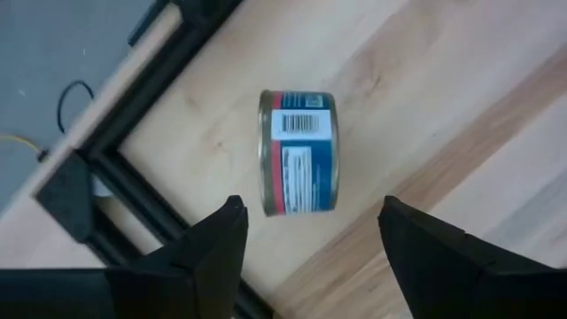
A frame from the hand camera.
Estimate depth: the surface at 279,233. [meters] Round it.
Approximately 0.26 m

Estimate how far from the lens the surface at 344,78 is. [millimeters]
Approximately 237 mm

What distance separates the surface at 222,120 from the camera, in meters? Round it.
Approximately 0.25 m

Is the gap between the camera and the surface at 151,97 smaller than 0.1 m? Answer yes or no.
No

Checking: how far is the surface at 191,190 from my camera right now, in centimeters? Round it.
Approximately 26 cm

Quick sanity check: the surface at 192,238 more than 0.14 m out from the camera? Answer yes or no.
No

